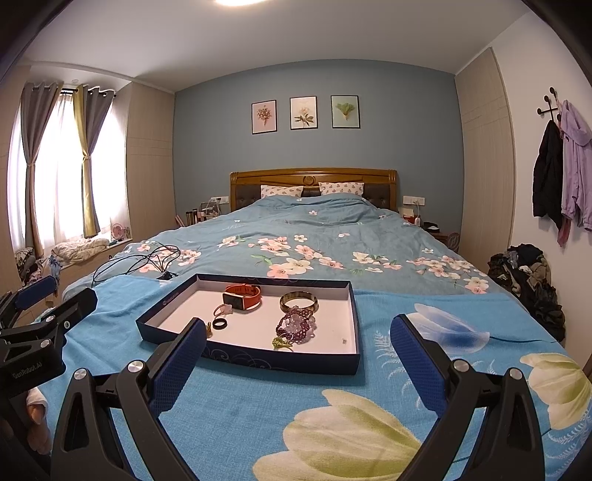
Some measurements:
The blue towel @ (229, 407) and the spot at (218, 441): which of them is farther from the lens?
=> The blue towel @ (229, 407).
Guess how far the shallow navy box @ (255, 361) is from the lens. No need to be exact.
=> Approx. 0.2 m.
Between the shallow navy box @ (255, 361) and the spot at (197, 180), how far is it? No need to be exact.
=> Approx. 2.9 m.
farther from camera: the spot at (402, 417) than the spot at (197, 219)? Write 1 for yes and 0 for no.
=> 0
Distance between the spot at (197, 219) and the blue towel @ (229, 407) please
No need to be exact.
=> Approx. 2.6 m.
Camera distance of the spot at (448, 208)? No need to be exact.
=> Approx. 2.1 m.
